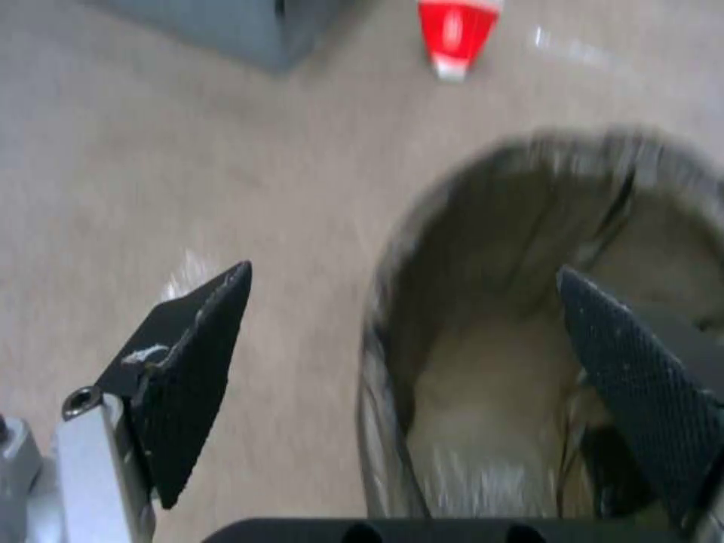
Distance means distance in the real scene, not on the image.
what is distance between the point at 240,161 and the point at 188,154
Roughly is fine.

approximately 8 centimetres

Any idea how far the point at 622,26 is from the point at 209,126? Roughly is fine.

approximately 88 centimetres

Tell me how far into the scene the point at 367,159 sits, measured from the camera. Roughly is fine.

approximately 57 centimetres

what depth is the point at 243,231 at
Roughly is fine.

approximately 49 centimetres

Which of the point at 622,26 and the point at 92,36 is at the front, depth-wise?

the point at 92,36

